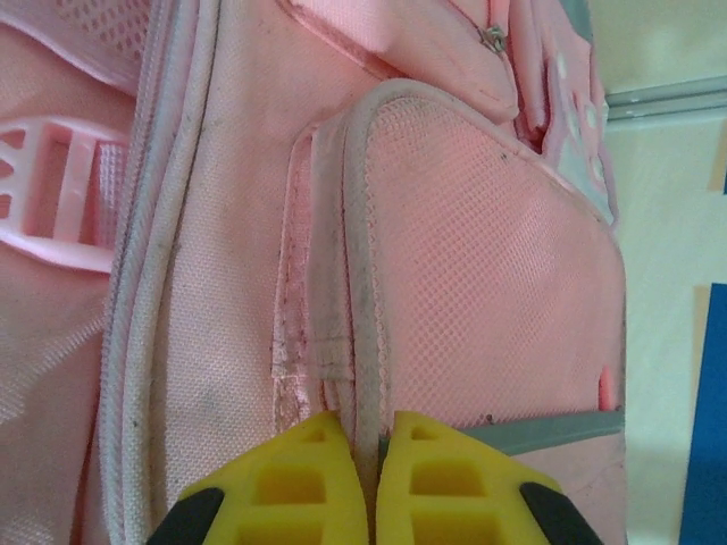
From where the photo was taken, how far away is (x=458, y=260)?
127 mm

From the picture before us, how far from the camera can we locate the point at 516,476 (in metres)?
0.07

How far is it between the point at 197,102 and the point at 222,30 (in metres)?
0.02

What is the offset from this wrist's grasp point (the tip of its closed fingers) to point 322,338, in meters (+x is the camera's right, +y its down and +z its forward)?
(-0.011, -0.020, 0.006)

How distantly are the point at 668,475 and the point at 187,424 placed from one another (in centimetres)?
61.1

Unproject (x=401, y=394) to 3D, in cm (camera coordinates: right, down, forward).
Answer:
(0.9, 2.9, 10.4)

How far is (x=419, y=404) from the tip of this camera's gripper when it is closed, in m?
0.02

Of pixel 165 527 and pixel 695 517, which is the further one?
pixel 695 517

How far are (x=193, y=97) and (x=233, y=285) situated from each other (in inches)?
1.76

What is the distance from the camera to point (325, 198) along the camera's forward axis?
0.11 meters

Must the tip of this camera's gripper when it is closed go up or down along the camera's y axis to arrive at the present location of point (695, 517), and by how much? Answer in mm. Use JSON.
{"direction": "down", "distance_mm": 240}

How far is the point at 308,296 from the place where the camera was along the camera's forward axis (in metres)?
0.11

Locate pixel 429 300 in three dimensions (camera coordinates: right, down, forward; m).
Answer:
(0.017, 0.007, 0.116)

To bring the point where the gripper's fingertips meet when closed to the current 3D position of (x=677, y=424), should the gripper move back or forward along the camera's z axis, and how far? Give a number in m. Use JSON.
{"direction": "forward", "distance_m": 0.427}

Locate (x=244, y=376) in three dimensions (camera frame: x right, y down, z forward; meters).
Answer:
(-0.028, 0.025, 0.105)

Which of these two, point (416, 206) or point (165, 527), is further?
point (416, 206)

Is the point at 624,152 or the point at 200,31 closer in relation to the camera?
the point at 200,31

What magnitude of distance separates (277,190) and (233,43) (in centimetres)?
3.7

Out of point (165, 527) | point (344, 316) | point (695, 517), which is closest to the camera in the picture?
point (165, 527)

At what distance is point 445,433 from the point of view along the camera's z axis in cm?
8.0

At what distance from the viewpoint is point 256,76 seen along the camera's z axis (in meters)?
0.12

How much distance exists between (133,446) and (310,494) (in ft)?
0.14

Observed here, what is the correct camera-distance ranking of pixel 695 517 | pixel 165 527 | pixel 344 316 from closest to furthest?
pixel 165 527 < pixel 344 316 < pixel 695 517

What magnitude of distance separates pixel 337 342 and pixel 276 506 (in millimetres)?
40

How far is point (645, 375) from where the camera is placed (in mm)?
549

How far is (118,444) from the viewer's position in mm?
92

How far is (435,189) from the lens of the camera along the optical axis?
0.12 metres
